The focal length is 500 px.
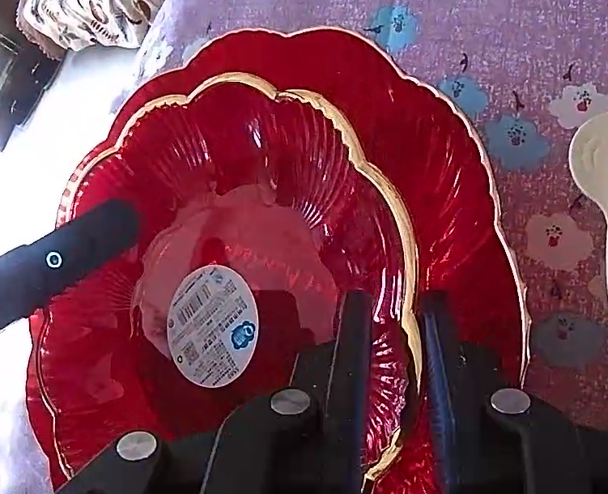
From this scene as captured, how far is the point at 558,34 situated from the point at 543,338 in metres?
0.106

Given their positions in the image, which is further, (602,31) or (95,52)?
(95,52)

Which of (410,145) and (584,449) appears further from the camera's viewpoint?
(410,145)

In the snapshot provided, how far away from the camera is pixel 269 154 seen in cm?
16.3

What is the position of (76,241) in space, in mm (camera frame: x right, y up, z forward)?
(-74, 0, 151)

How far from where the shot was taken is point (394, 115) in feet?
0.440

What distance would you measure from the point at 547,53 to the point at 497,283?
0.093 meters

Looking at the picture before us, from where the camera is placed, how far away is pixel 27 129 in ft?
7.783

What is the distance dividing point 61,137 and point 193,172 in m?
2.207

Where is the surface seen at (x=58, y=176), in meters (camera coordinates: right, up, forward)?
(-1.077, 0.266, 1.965)

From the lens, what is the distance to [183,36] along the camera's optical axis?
0.254 m

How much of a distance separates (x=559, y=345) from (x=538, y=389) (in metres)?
0.014

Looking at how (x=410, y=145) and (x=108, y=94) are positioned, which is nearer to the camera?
(x=410, y=145)

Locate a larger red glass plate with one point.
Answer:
[443, 168]

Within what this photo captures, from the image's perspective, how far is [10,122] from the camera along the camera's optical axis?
2.561 meters

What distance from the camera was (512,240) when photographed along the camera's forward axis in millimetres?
142

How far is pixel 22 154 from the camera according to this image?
7.588 ft

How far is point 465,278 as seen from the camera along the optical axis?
11.3 cm
